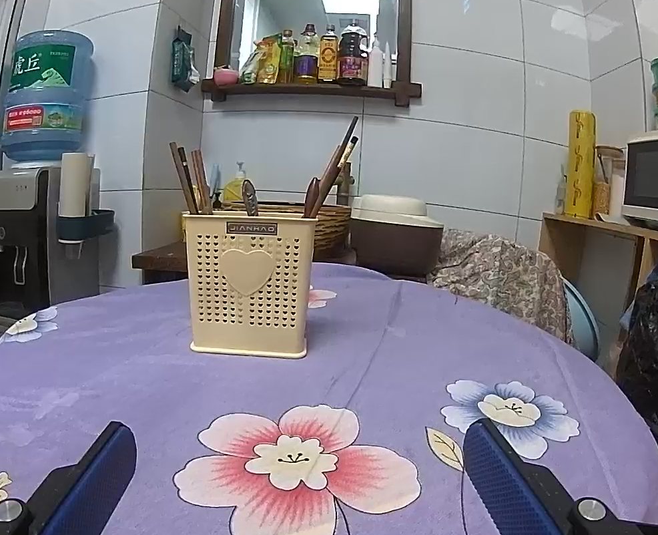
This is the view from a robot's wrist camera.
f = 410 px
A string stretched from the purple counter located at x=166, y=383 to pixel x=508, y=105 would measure 1440 mm.
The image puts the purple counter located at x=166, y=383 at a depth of 360 mm.
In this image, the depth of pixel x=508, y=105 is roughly 1317 mm.
